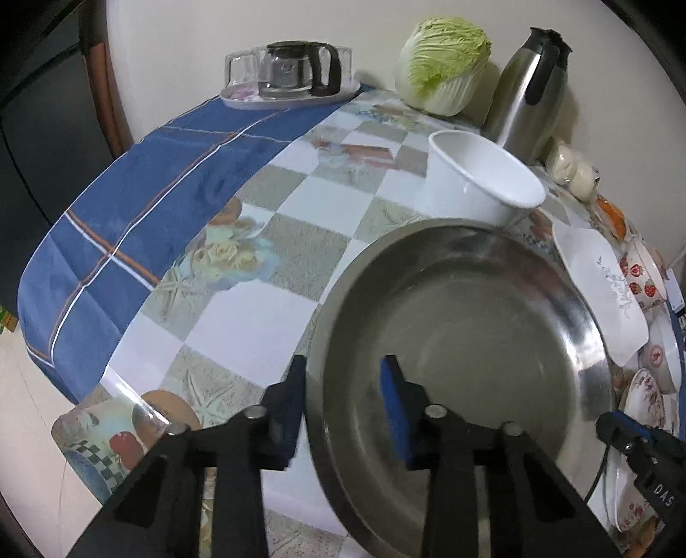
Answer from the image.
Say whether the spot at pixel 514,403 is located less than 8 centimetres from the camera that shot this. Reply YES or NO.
NO
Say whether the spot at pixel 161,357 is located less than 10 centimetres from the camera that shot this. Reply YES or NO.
NO
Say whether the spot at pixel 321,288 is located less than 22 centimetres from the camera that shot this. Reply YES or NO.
YES
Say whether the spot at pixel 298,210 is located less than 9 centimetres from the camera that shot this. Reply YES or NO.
NO
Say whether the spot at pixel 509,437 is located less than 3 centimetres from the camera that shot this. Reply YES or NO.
NO
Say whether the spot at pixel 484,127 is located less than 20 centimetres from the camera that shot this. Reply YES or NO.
NO
